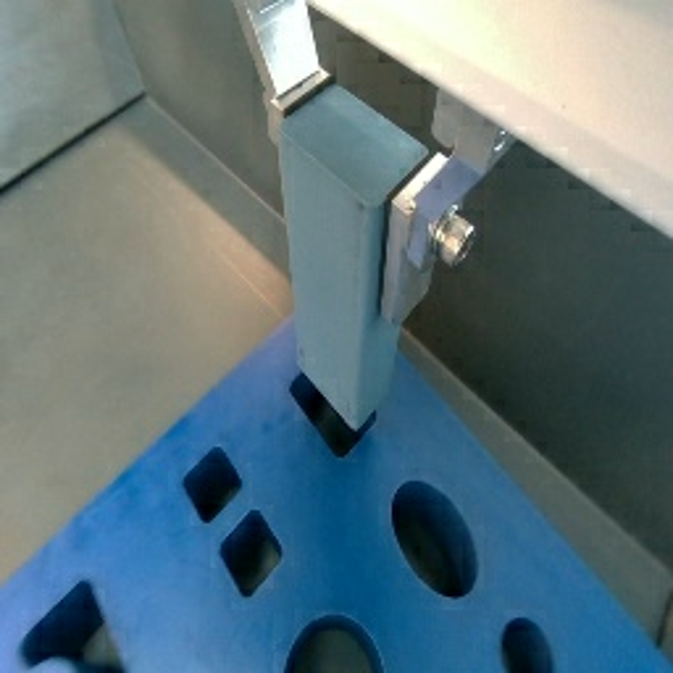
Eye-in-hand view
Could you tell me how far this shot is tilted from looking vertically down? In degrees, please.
33

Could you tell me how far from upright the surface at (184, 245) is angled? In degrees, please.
90

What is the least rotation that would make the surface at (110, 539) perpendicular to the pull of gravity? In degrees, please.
0

